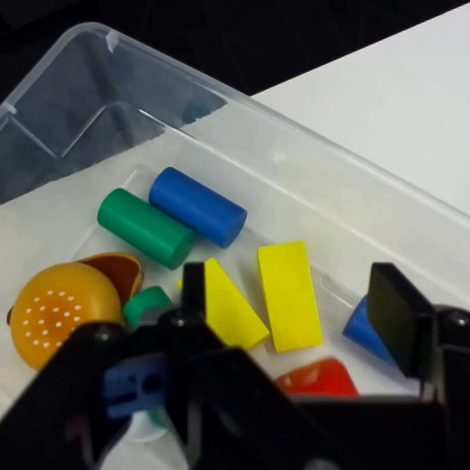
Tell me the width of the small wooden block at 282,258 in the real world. 2.9 cm.
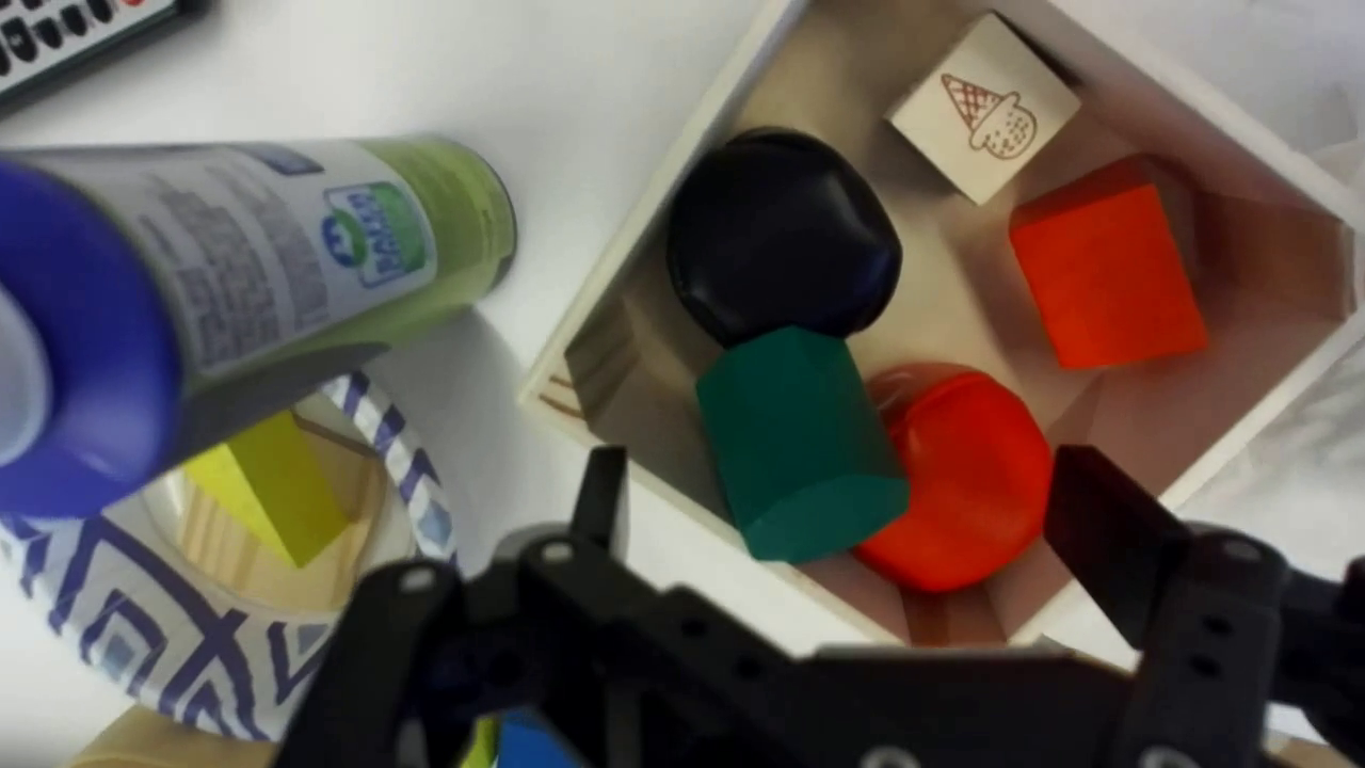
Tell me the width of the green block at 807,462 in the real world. 3.5 cm.
